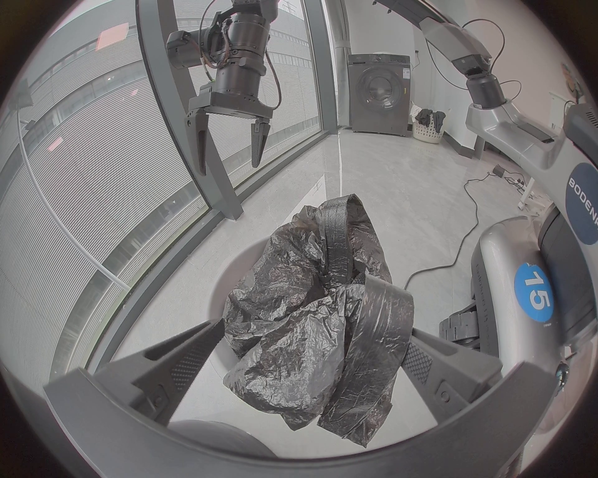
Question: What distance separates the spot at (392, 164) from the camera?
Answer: roughly 89.7 cm

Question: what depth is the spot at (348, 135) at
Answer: roughly 143.0 cm

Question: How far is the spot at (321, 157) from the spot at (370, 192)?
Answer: roughly 52.7 cm

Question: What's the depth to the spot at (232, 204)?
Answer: roughly 64.5 cm

